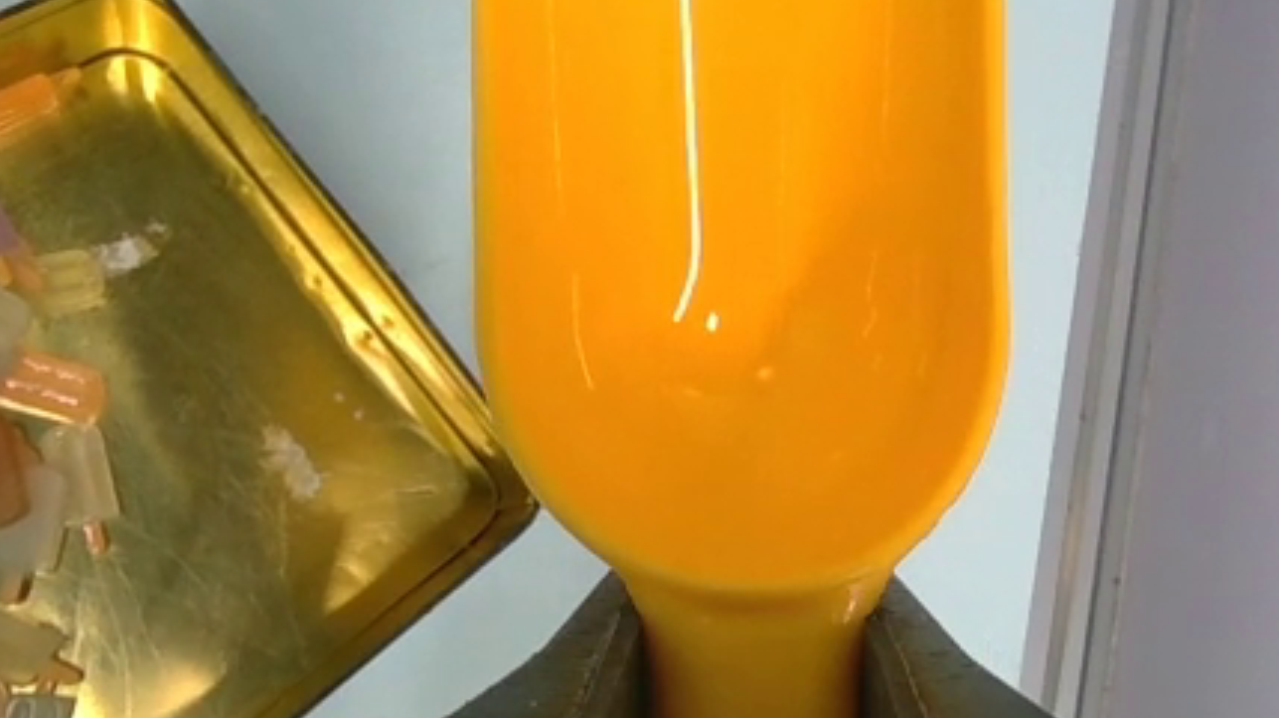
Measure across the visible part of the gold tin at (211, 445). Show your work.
True size ≈ 18.5 cm
Edge pixels: (14, 6), (324, 697)
Apparent size = √((324 - 14)² + (697 - 6)²) = 757 px
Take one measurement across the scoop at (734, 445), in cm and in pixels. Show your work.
True size ≈ 4.6 cm
Edge pixels: (510, 449), (981, 442)
Apparent size = √((981 - 510)² + (449 - 442)²) = 471 px
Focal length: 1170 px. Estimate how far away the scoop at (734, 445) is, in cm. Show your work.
Depth = focal length · true size / apparent size = 1170 · 4.6 / 471 = 11.4 cm
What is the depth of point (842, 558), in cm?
11.1
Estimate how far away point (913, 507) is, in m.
0.11
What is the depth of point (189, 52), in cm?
29.6
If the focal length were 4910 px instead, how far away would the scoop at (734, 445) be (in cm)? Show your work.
Depth = focal length · true size / apparent size = 4910 · 4.6 / 471 = 48.0 cm
